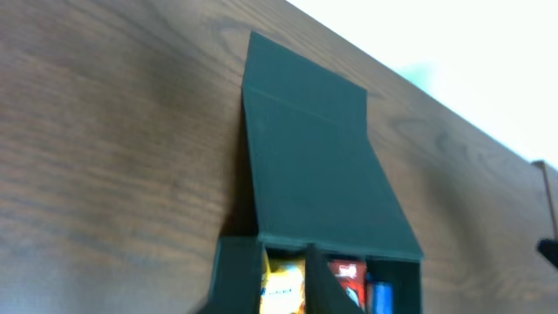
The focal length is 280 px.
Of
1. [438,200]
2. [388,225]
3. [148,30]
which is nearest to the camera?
[148,30]

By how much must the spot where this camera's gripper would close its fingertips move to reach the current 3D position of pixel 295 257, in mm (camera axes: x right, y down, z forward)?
(13, 53, 150)

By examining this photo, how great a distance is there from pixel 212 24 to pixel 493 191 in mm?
669

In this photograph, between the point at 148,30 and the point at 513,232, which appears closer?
the point at 148,30

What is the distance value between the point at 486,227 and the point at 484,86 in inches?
10.99

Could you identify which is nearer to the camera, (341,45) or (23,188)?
(23,188)

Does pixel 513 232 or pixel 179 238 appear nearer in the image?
pixel 179 238

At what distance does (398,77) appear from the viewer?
0.504 m

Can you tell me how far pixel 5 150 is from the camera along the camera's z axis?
0.196m

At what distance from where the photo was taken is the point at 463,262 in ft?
1.621

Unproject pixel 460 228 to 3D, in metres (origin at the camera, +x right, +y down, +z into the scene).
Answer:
(0.328, 0.129, 0.513)

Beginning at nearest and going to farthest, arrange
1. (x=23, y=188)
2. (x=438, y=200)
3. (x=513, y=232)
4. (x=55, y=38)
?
(x=23, y=188) → (x=55, y=38) → (x=438, y=200) → (x=513, y=232)

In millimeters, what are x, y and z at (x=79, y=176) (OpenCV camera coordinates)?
(-155, 15, 216)

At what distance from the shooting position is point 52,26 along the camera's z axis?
22.7 centimetres

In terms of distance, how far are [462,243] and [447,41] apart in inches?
13.78

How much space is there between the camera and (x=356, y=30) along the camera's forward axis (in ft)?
1.421

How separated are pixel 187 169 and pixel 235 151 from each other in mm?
54

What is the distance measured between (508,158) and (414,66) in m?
0.441

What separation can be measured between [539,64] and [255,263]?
0.617m

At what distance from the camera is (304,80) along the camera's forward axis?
37.2cm

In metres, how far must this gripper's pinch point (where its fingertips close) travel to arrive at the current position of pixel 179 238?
0.179

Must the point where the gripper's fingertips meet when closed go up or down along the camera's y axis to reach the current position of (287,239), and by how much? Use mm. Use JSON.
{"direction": "down", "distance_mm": 29}

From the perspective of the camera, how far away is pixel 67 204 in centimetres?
20.9

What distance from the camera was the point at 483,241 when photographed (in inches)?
21.65

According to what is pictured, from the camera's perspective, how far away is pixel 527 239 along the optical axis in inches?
26.34

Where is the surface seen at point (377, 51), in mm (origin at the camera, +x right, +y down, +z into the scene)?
(159, -175, 468)

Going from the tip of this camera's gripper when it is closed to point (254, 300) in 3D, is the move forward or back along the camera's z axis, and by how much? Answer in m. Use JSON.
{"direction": "back", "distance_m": 0.017}
